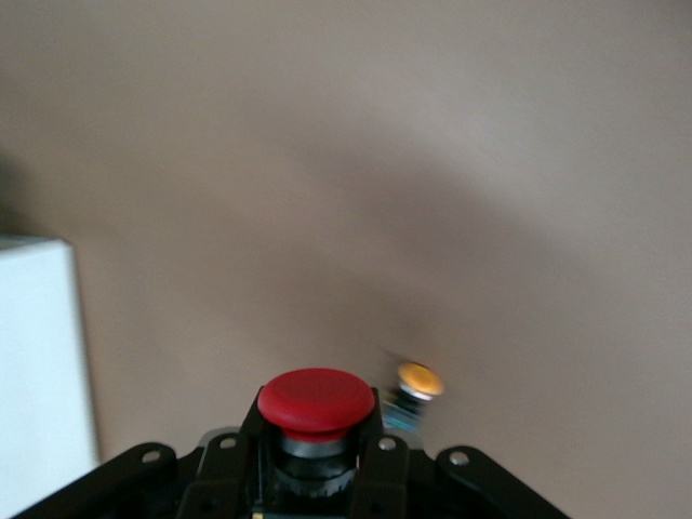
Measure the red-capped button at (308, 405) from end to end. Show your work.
Physical size ~ 3.8 cm
Edges: (260, 409), (373, 402)
Size in the image = sqrt((373 - 260)**2 + (409 - 402)**2) = 113 px
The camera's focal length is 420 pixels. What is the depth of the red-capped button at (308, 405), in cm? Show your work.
Depth = focal length * physical size / size in the image = 420 * 3.8 / 113 = 14.1 cm
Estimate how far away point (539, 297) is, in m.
0.403
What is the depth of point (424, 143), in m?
0.391
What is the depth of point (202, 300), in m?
0.493
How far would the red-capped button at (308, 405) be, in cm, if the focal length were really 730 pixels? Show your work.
Depth = focal length * physical size / size in the image = 730 * 3.8 / 113 = 24.5 cm
